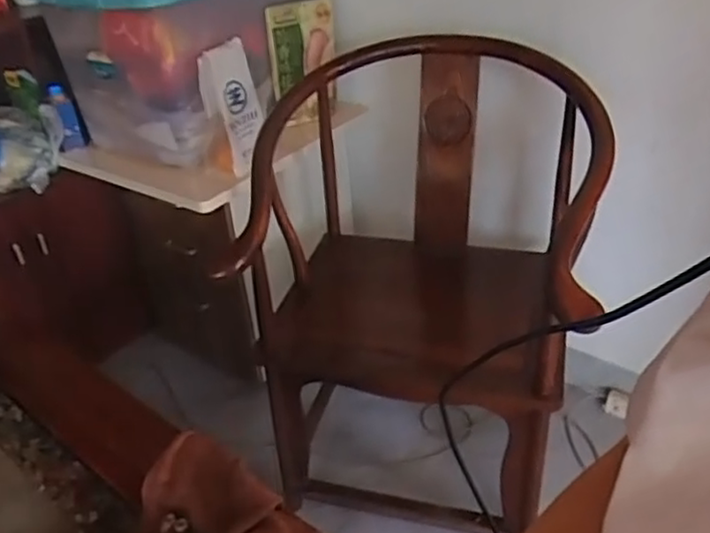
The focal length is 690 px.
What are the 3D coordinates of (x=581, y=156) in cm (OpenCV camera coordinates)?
(46.3, -22.5, 141.9)

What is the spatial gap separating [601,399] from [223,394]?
1055mm

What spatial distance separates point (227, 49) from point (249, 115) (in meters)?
0.14

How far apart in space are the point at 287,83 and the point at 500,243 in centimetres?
63.9

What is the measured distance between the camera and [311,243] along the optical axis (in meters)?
1.77

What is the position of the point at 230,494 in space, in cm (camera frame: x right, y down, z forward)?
(-13.0, 23.8, 71.5)

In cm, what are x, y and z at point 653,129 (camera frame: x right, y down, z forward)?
(59.6, -27.4, 138.6)

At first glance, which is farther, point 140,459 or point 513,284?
point 513,284

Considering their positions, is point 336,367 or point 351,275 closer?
point 336,367

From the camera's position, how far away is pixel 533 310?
4.865 ft

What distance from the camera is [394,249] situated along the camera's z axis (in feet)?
5.25

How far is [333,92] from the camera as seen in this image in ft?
5.84

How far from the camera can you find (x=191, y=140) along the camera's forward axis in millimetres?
1499

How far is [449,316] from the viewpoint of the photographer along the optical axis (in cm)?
149.4

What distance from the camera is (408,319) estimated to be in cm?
147.6

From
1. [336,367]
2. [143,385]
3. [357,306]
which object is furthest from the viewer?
[143,385]

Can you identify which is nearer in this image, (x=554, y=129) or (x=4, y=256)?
(x=554, y=129)

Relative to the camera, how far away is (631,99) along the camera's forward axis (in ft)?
4.31

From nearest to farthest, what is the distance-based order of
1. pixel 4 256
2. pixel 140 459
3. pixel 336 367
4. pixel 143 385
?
1. pixel 140 459
2. pixel 336 367
3. pixel 4 256
4. pixel 143 385

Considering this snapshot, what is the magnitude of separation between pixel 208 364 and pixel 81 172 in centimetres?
67.9

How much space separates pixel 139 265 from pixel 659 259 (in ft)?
4.22

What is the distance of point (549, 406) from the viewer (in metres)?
1.19

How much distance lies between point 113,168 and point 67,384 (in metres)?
0.80
